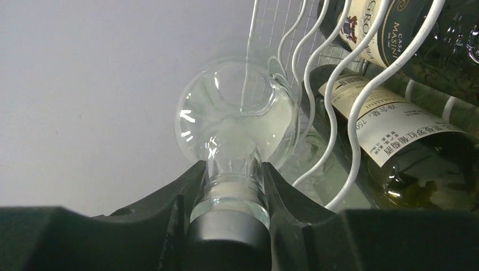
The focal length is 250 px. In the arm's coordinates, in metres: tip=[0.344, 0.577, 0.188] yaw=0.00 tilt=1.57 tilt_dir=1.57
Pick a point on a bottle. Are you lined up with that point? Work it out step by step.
Bottle: pixel (443, 65)
Going straight down, the gripper lands at: (374, 178)
Error right in the image ≈ 0.069 m
Error up in the image ≈ 0.031 m
Image right, in the arm's axes = (cos(yaw), sin(yaw)) = (cos(0.00), sin(0.00)) = (1.000, 0.000)
Image up, in the arm's axes = (-sin(yaw), cos(yaw)) = (0.000, 1.000)
Move = error right × image right + error up × image up = 0.069 × (1.000, 0.000) + 0.031 × (0.000, 1.000) = (0.069, 0.031) m
Target = tip + move = (0.344, 0.577) + (0.069, 0.031) = (0.413, 0.608) m
Length of the move = √(0.069² + 0.031²) = 0.076 m
Lined up (within 0.02 m)? 0.076 ≥ 0.02, so no
